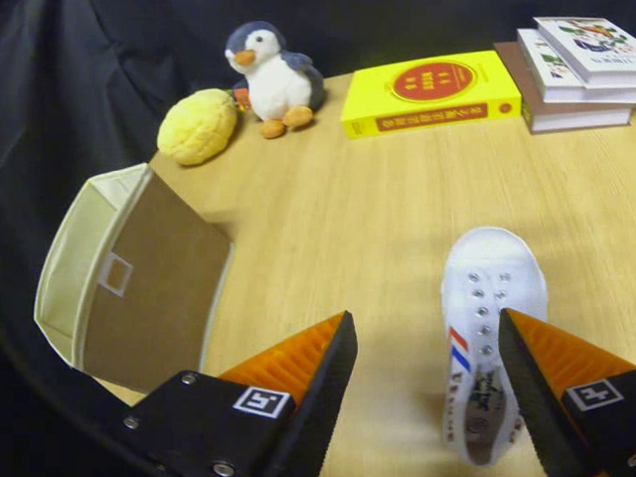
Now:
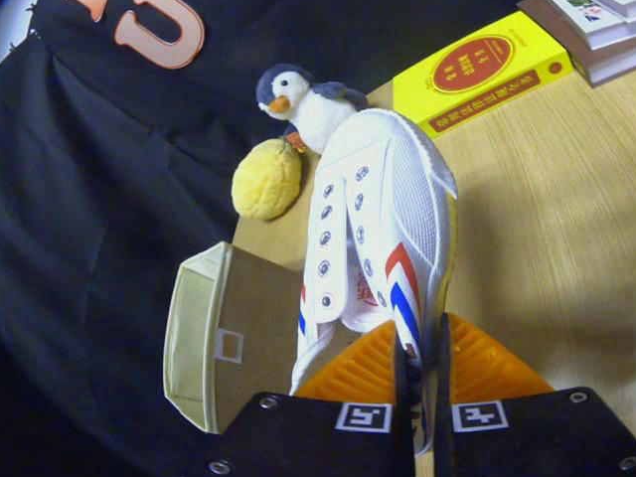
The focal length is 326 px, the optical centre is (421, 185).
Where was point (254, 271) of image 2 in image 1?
[165, 205]
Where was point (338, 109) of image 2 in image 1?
[294, 82]
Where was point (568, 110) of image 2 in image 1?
[503, 147]
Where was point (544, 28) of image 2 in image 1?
[509, 71]
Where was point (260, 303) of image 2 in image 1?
[159, 238]
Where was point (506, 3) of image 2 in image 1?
[485, 39]
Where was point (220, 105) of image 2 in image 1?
[179, 42]
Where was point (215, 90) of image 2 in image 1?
[184, 26]
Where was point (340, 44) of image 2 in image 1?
[320, 24]
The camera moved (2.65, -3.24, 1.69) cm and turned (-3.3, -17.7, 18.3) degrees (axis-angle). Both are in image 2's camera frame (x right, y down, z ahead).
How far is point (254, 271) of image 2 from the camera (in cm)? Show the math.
In image 1: (165, 205)
Lens distortion: too large to triangulate
Depth by eye ≈ 32.0 cm
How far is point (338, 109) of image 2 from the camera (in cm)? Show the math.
In image 1: (294, 82)
Lens distortion: too large to triangulate
Depth by eye ≈ 52.5 cm
